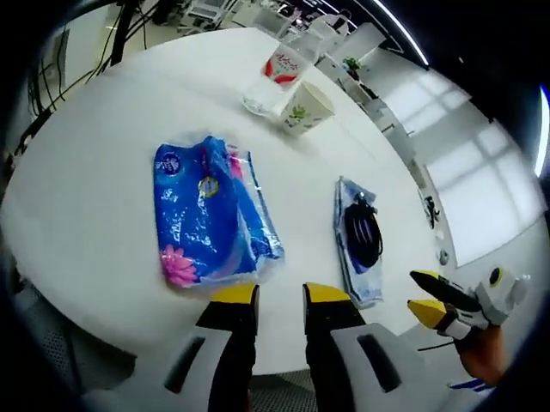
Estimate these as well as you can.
Query: I'd like the distance from the camera to the surface at 263,322.
Result: 14.3 centimetres
Query: what depth is the surface at 360,180 at
Result: 39.7 centimetres
Query: In the actual world, the surface at 252,76 is how far from the surface at 360,180?
Result: 33.8 centimetres
Query: How far away does the surface at 227,145 sit from the point where this was shot?
Result: 20.0 centimetres
